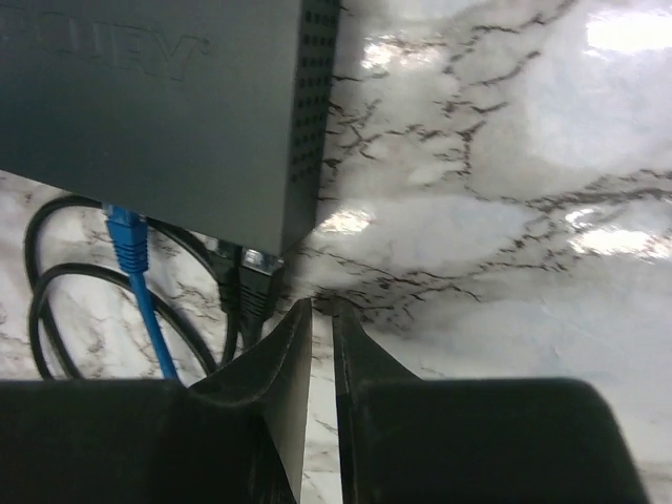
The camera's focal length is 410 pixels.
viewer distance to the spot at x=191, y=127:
11.4 centimetres.
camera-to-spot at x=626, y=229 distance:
10.8 centimetres.
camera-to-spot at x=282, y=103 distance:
10.2 centimetres.
